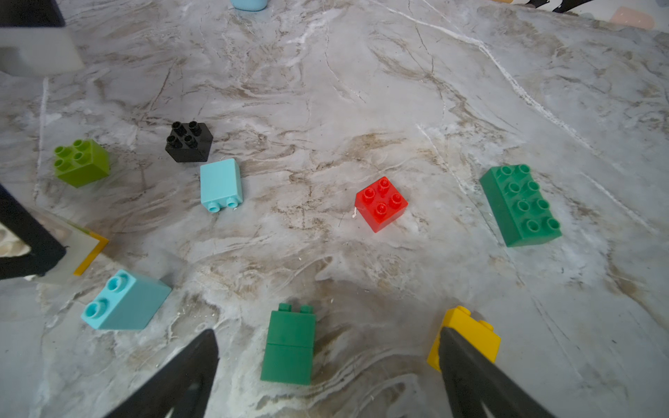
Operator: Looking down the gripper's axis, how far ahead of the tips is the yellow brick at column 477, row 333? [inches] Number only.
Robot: 1.7
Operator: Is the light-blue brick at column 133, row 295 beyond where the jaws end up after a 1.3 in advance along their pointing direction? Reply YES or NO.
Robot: YES
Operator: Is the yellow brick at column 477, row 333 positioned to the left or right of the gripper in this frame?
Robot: right
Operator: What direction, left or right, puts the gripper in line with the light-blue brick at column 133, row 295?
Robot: left
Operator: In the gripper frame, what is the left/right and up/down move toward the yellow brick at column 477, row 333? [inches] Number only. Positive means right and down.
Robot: (3.8, 2.0)
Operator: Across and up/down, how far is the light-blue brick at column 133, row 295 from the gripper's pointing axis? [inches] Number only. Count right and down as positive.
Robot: (-5.1, 1.2)
